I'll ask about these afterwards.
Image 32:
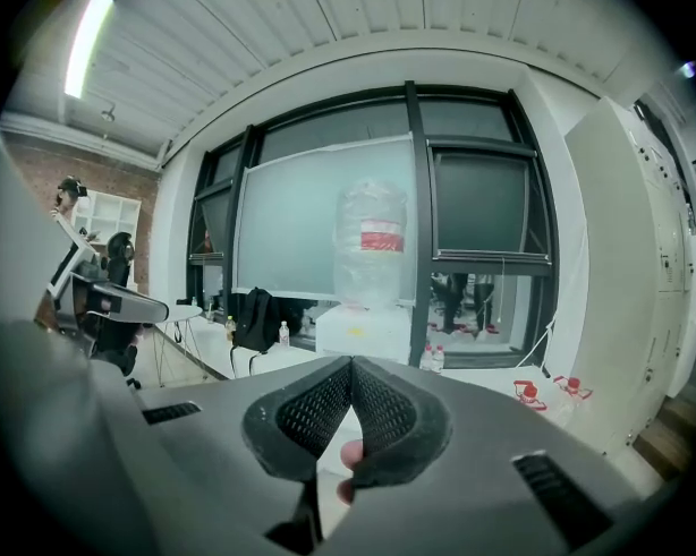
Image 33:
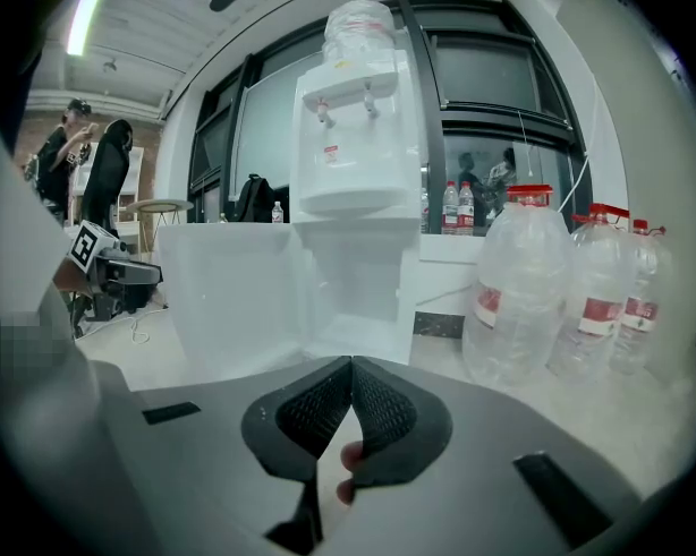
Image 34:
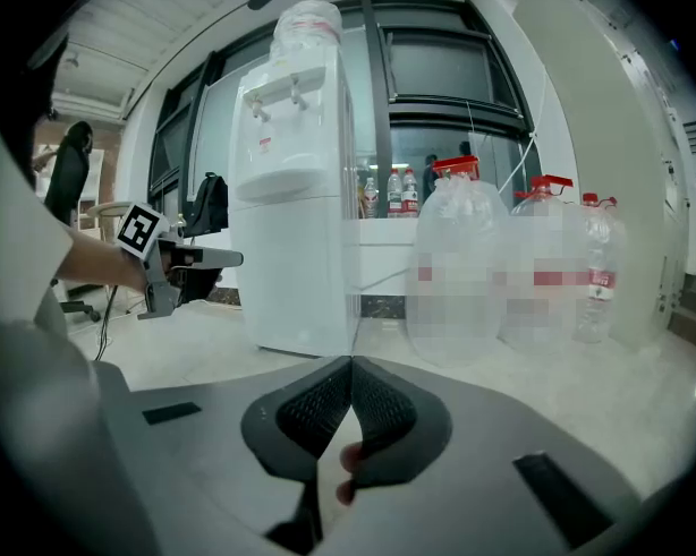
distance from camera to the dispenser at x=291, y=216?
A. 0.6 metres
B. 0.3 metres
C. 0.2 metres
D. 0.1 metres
B
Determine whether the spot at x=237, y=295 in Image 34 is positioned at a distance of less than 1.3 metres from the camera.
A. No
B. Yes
B
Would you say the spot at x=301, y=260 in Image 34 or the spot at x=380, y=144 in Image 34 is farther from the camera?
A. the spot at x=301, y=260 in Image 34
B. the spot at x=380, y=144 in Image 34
B
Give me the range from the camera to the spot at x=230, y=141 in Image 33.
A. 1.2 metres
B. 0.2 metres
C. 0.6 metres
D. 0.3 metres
A
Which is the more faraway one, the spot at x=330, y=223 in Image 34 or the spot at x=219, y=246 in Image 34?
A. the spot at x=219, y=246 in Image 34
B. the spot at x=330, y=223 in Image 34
A
